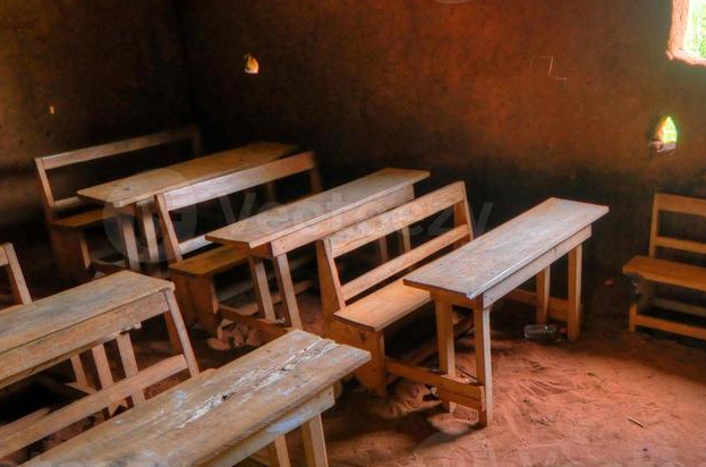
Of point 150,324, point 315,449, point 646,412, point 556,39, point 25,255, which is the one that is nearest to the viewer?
point 315,449

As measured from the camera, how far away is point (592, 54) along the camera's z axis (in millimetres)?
4831

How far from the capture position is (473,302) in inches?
143

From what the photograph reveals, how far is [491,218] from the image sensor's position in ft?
19.0

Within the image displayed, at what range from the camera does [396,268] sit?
200 inches

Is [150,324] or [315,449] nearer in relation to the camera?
[315,449]

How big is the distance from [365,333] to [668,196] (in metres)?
2.35

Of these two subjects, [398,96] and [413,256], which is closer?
[413,256]

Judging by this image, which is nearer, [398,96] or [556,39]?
[556,39]

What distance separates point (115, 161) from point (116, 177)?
6.3 inches

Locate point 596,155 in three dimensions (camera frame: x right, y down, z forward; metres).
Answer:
(1.88, -0.60, 5.01)

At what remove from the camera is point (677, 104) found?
450 cm

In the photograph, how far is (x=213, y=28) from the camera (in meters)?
7.41

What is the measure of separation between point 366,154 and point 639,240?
2.68 metres

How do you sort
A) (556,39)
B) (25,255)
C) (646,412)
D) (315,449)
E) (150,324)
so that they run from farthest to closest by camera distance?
(25,255), (150,324), (556,39), (646,412), (315,449)

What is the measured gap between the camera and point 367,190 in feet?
18.0

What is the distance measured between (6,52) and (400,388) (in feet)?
15.1

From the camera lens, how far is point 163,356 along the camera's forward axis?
5346 mm

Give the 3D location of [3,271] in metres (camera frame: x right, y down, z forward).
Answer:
(-2.83, 0.35, 6.90)

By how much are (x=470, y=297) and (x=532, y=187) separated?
7.13ft

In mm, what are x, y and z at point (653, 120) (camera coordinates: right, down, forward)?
(2180, -826, 4646)

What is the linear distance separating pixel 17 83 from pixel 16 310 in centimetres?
342

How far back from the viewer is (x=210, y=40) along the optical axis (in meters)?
7.49
